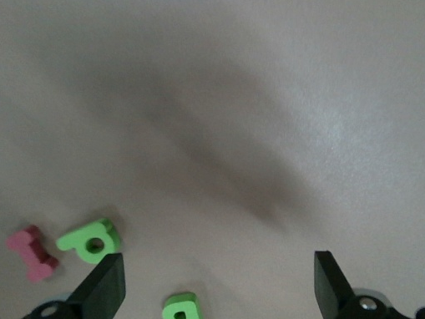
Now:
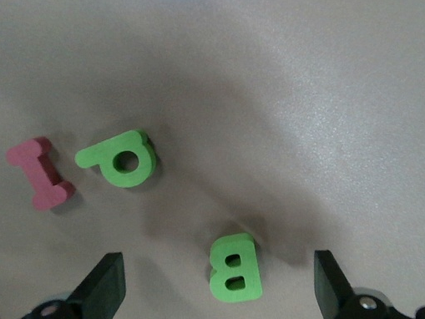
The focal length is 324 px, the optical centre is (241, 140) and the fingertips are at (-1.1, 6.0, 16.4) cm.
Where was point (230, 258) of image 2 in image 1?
[177, 314]
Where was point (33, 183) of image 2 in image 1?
[26, 262]
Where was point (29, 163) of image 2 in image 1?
[22, 248]
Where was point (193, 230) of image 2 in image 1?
[150, 290]
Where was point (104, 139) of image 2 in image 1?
[79, 226]
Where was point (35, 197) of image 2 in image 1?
[28, 272]
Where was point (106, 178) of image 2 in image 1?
[80, 257]
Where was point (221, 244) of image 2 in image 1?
[170, 303]
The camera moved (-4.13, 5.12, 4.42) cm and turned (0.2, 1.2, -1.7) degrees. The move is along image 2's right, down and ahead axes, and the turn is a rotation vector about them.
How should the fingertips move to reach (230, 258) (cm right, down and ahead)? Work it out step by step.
Match in image 1: (177, 314)
Lens distortion: small
Without the rotation = (177, 314) rotated by (-0.2, -1.2, 1.7) degrees = (165, 314)
Shift in x = 165 − 230 = -65 px
Pixels from centre = 165 − 241 = -76 px
Depth = (focal length × move right − pixels from centre × move ahead) / shift = (324 × (-4.13) − (-76) × 4.42) / (-65) = (-1338.12 − (-335.92)) / (-65) = -1002.2 / (-65) = 15.4 cm
Right of the camera = (x − centre x) × depth / focal length = (230 − 241) × 15.4 / 324 = -0.5 cm
Down from the camera = (y − centre y) × depth / focal length = (258 − 140) × 15.4 / 324 = 5.6 cm
Offset = (right, down, depth) − fingertips = (-0.5, 5.6, 15.4) − (-1.1, 6.0, 16.4) = (0.6, -0.4, -1.0) cm
Between the fingers? yes
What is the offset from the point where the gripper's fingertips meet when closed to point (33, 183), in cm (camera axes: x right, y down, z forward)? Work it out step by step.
Match in image 1: (26, 262)
Lens distortion: small
Without the rotation = (26, 262) rotated by (-0.2, -1.2, 1.7) degrees = (12, 258)
Shift in y = 258 − 183 = 75 px
Pixels from centre = 258 − 140 = 118 px
Depth = (focal length × move down − pixels from centre × move ahead) / shift = (324 × 5.12 − 118 × 4.42) / 75 = (1658.88 − 521.56) / 75 = 1137.32 / 75 = 15.2 cm
Right of the camera = (x − centre x) × depth / focal length = (33 − 241) × 15.2 / 324 = -9.8 cm
Down from the camera = (y − centre y) × depth / focal length = (183 − 140) × 15.2 / 324 = 2.0 cm
Offset = (right, down, depth) − fingertips = (-9.8, 2.0, 15.2) − (-1.1, 6.0, 16.4) = (-8.7, -4.0, -1.2) cm
Between the fingers? no
